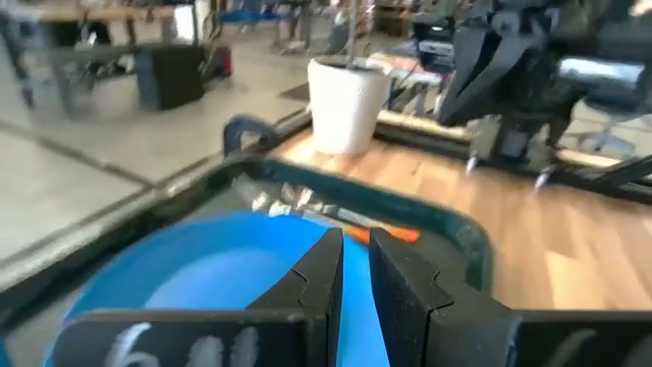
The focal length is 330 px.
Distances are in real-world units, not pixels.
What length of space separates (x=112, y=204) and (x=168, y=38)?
2.64 m

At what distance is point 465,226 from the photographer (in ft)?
1.24

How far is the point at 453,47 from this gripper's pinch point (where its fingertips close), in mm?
232

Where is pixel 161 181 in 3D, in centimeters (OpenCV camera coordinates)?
(-108.7, -2.9, 213.9)

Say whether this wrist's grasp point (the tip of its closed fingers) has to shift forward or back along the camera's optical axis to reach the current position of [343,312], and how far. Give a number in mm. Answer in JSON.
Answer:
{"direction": "forward", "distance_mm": 170}

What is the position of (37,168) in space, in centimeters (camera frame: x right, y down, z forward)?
(-194.7, -11.8, 218.1)

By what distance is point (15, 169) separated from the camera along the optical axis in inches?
84.49

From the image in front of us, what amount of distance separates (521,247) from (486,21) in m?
0.26

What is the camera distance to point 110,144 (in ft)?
8.43

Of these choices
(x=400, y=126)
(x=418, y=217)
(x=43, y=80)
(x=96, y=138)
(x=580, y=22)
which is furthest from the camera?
(x=43, y=80)

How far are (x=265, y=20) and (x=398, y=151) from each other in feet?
18.59

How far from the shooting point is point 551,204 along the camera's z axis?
0.47 m

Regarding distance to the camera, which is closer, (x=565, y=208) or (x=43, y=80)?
(x=565, y=208)

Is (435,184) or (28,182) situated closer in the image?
(435,184)

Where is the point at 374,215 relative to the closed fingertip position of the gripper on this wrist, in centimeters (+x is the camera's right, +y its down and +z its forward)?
(4.8, 1.8, 30.9)

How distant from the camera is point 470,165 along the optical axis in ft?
1.82

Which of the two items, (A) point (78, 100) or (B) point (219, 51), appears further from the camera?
(B) point (219, 51)

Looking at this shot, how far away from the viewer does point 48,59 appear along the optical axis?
2700 millimetres

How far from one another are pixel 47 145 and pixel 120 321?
3.26 meters

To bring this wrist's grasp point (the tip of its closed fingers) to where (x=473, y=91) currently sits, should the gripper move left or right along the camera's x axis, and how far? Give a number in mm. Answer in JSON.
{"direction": "right", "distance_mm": 96}

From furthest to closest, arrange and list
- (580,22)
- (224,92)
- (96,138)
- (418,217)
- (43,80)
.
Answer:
(224,92) → (43,80) → (96,138) → (418,217) → (580,22)

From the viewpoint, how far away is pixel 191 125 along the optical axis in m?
3.02

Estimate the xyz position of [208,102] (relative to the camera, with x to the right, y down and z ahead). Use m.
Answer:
(-1.332, -0.931, 3.650)

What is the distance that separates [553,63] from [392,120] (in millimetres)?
462

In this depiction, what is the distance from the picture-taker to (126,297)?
266mm

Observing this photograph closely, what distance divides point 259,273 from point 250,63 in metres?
5.53

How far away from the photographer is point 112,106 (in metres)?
3.33
